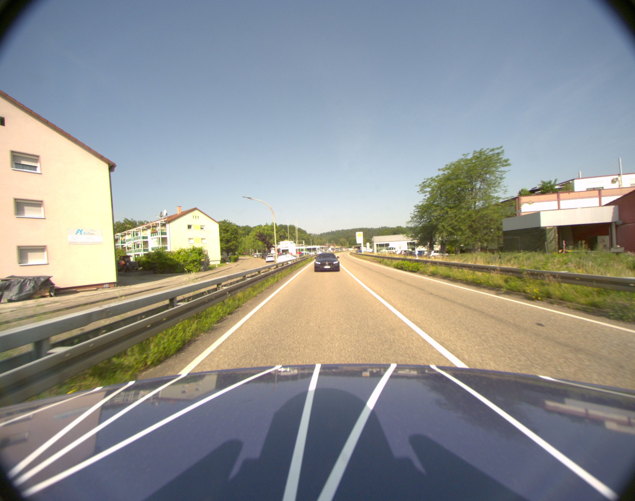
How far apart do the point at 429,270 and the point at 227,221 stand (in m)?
69.9

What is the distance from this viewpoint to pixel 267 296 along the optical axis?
8.56 m

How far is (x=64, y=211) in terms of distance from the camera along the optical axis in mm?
13614

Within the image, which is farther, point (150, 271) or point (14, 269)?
point (150, 271)

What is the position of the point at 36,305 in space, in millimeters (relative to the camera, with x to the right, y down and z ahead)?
(-12978, 2439, 10261)

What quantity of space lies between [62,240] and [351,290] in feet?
57.6

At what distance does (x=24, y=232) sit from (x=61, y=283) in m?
3.26

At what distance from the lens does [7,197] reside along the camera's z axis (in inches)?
472

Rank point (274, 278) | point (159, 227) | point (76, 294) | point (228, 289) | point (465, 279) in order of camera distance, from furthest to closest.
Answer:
point (159, 227)
point (76, 294)
point (274, 278)
point (465, 279)
point (228, 289)

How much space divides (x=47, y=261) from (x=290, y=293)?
50.7 ft

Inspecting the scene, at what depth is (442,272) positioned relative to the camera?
1191 centimetres

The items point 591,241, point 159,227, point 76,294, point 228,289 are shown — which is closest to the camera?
point 228,289

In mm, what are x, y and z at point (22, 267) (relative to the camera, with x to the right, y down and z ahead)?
(-16371, 832, 12313)

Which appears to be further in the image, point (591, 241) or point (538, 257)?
point (591, 241)

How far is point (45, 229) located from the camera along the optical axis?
512 inches

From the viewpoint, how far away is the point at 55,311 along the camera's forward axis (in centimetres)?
902

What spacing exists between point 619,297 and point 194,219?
49.9 m

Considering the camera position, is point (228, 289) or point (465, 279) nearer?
point (228, 289)

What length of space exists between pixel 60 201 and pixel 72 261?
3684 mm

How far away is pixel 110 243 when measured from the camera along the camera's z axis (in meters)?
15.3

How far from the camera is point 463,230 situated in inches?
1377

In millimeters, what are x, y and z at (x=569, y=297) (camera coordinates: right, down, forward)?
(6297, 1128, 5602)

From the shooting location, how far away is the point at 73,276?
545 inches
